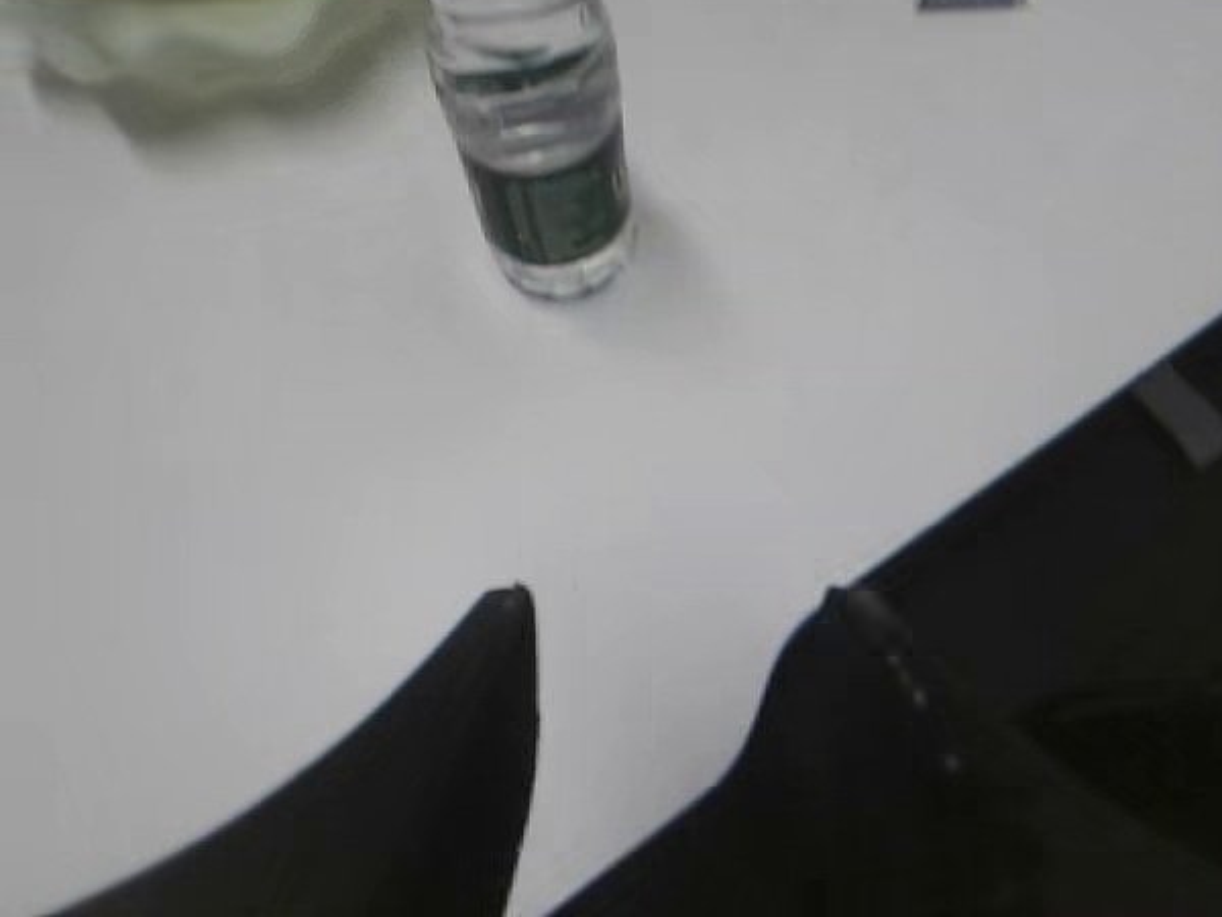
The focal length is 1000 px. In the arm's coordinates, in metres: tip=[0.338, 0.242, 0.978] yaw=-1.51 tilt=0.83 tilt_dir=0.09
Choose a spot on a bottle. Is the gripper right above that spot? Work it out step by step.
Bottle: pixel (522, 45)
Spot straight below the gripper: (682, 813)
Error right in the picture ≈ -0.043 m
Error up in the picture ≈ 0.192 m
Picture right, in the arm's axes = (cos(yaw), sin(yaw)) = (cos(-1.51), sin(-1.51)) = (0.061, -0.998)
Picture up, in the arm's axes = (-sin(yaw), cos(yaw)) = (0.998, 0.061)
Move = error right * picture right + error up * picture up = -0.043 * (0.061, -0.998) + 0.192 * (0.998, 0.061) = (0.189, 0.055) m
Goal = tip + move = (0.338, 0.242) + (0.189, 0.055) = (0.527, 0.297) m
Distance to move = sqrt(0.189^2 + 0.055^2) = 0.197 m
Lined up (within 0.02 m)? 0.197 >= 0.02, so no
